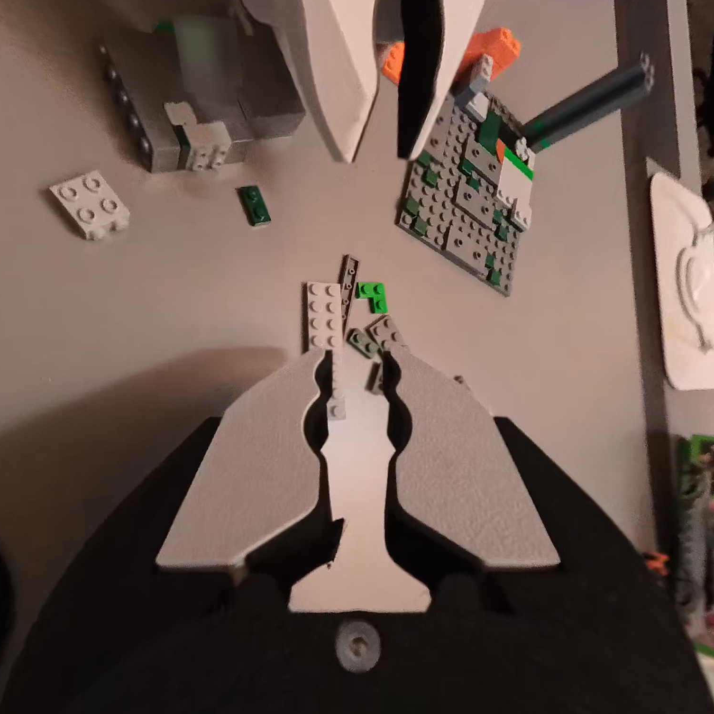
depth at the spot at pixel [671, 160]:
43.9 cm.
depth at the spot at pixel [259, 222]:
16.9 cm.
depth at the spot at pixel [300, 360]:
11.7 cm.
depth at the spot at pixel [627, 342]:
34.2 cm.
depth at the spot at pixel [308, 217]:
18.6 cm.
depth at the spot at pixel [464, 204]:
23.6 cm.
